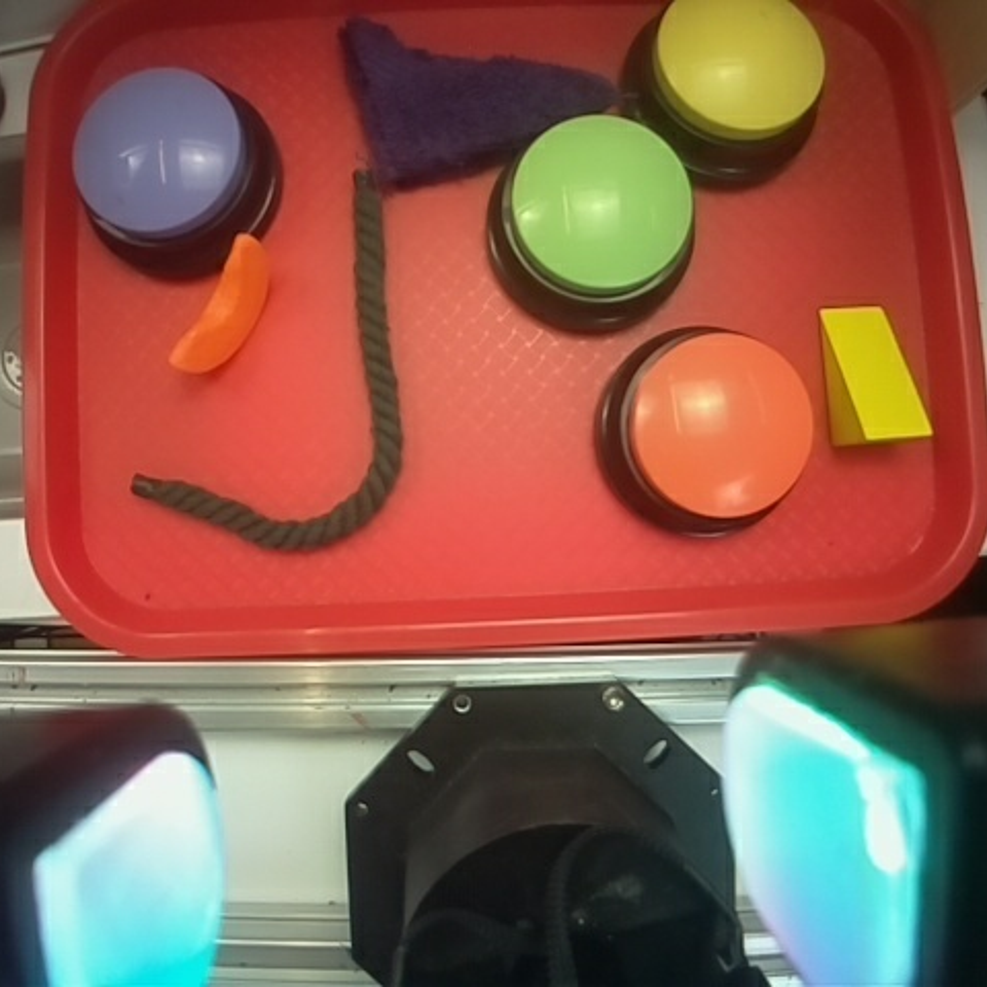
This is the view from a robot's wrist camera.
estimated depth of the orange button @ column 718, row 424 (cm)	25.4
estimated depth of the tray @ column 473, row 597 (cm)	28.3
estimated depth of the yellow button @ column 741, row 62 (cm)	26.1
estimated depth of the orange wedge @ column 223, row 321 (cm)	26.1
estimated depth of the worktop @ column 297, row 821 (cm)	27.2
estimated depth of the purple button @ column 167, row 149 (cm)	24.9
